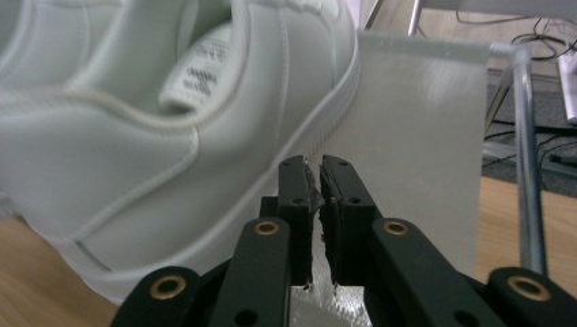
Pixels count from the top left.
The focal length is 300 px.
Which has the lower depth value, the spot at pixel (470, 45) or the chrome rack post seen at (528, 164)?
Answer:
chrome rack post seen at (528, 164)
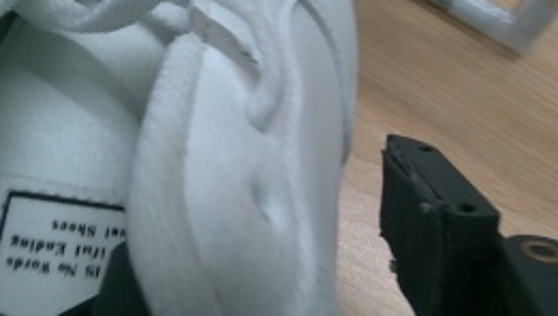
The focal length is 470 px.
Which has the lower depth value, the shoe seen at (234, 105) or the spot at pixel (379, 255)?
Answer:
shoe seen at (234, 105)
